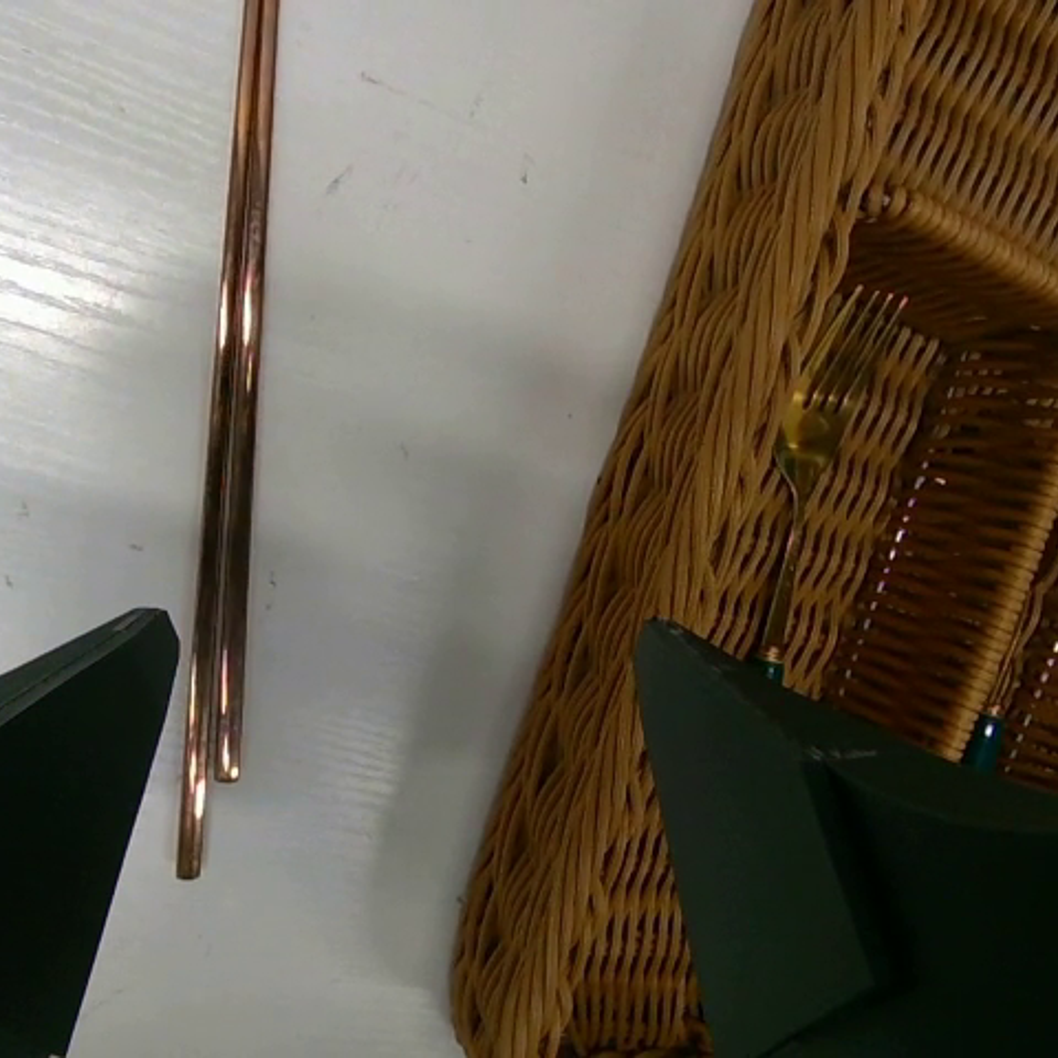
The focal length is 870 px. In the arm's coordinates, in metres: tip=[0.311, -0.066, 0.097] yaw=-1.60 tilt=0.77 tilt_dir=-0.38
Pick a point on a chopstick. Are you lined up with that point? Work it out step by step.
Chopstick: pixel (228, 490)
Where the gripper would land if it went straight down: (308, 547)
Offset right in the image ≈ -0.020 m
Offset up in the image ≈ 0.015 m
Image right, in the arm's axes = (cos(yaw), sin(yaw)) = (cos(-1.60), sin(-1.60)) = (-0.029, -1.000)
Image up, in the arm's axes = (-sin(yaw), cos(yaw)) = (1.000, -0.029)
Move = offset right · image right + offset up · image up = -0.020 · (-0.029, -1.000) + 0.015 · (1.000, -0.029) = (0.016, 0.020) m
New position = tip + move = (0.311, -0.066) + (0.016, 0.020) = (0.327, -0.046) m
Distance to move = √(0.016² + 0.020²) = 0.026 m
Lined up (within 0.02 m)? 0.026 ≥ 0.02, so no
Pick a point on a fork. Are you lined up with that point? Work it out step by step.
Fork: pixel (836, 373)
Where the gripper would land if it went straight down: (308, 547)
Offset right in the image ≈ 0.153 m
Offset up in the image ≈ 0.046 m
Image right, in the arm's axes = (cos(yaw), sin(yaw)) = (cos(-1.60), sin(-1.60)) = (-0.029, -1.000)
Image up, in the arm's axes = (-sin(yaw), cos(yaw)) = (1.000, -0.029)
Move = offset right · image right + offset up · image up = 0.153 · (-0.029, -1.000) + 0.046 · (1.000, -0.029) = (0.042, -0.154) m
New position = tip + move = (0.311, -0.066) + (0.042, -0.154) = (0.353, -0.220) m
Distance to move = √(0.042² + (-0.154)²) = 0.160 m
Lined up (within 0.02 m)? 0.160 ≥ 0.02, so no
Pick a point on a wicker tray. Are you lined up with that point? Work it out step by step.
Wicker tray: pixel (933, 153)
Where the gripper would land if it went straight down: (308, 547)
Offset right in the image ≈ 0.185 m
Offset up in the image ≈ 0.111 m
Image right, in the arm's axes = (cos(yaw), sin(yaw)) = (cos(-1.60), sin(-1.60)) = (-0.029, -1.000)
Image up, in the arm's axes = (-sin(yaw), cos(yaw)) = (1.000, -0.029)
Move = offset right · image right + offset up · image up = 0.185 · (-0.029, -1.000) + 0.111 · (1.000, -0.029) = (0.106, -0.188) m
New position = tip + move = (0.311, -0.066) + (0.106, -0.188) = (0.417, -0.254) m
Distance to move = √(0.106² + (-0.188)²) = 0.216 m
Lined up (within 0.02 m)? 0.216 ≥ 0.02, so no
